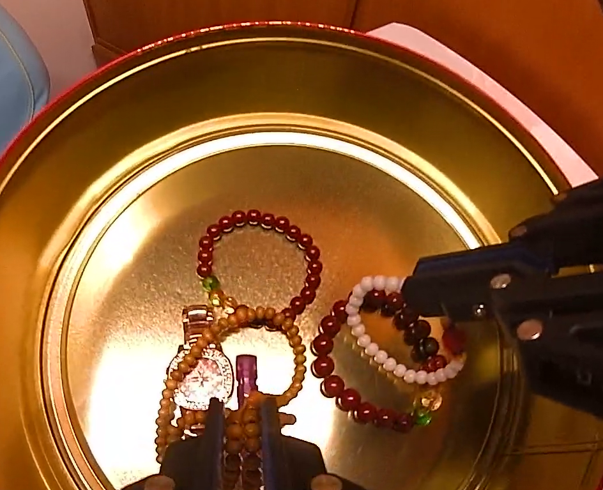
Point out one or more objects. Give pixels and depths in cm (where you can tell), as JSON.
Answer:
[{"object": "rhinestone watch", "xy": [204, 379], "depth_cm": 15.6}, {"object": "dark red bead bracelet", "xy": [313, 254]}, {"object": "brown wooden bead strand", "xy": [243, 446]}, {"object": "white bead bracelet", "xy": [377, 352]}, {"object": "round gold tin", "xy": [469, 177], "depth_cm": 21.5}]

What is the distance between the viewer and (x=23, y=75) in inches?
18.67

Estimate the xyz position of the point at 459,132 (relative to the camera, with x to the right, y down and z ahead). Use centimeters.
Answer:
(8.9, -6.5, 20.2)

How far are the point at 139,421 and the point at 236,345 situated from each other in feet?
0.186

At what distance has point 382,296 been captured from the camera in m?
0.193

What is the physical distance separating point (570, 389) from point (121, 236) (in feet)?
0.652

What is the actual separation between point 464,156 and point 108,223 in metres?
0.199

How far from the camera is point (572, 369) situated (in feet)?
0.233

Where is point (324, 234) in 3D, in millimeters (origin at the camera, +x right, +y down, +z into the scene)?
(13, -6, 211)

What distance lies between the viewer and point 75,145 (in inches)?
6.07

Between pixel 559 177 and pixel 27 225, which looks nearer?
pixel 27 225

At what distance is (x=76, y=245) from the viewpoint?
0.174m

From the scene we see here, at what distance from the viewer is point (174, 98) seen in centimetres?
18.8

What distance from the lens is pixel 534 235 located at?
12.5 centimetres

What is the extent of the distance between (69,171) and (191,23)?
620mm

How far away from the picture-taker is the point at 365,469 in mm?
156

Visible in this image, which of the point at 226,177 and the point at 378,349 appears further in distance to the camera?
the point at 226,177
